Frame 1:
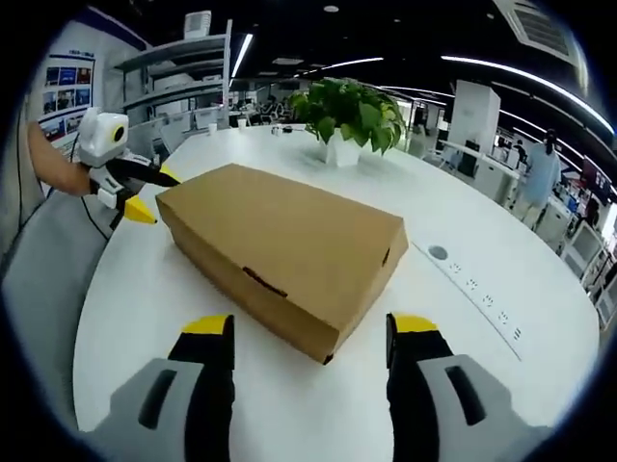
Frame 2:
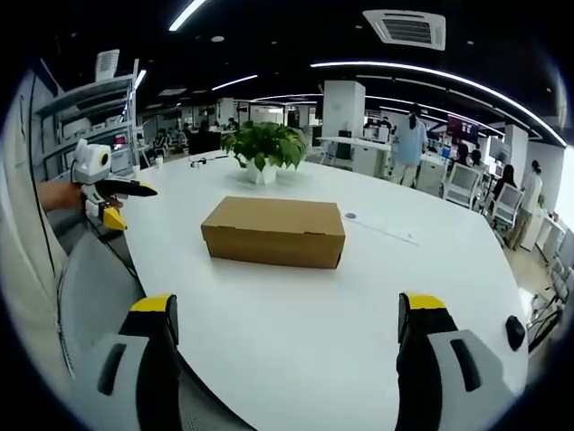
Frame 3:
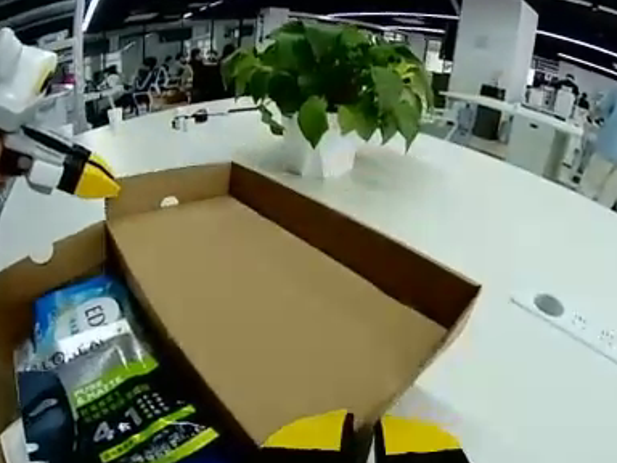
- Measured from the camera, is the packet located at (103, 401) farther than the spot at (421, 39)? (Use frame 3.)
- Nope.
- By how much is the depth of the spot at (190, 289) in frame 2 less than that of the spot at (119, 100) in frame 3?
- 4.04 metres.
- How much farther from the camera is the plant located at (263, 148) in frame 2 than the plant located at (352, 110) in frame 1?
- 0.27 metres.
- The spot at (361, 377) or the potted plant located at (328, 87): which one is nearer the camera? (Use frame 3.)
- The spot at (361, 377).
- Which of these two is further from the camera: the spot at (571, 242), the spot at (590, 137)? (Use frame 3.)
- The spot at (590, 137).
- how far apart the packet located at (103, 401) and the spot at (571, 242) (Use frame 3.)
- 0.65 metres.
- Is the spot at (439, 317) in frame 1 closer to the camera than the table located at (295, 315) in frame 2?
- Yep.
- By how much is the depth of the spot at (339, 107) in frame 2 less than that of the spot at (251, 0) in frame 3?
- 0.92 metres.
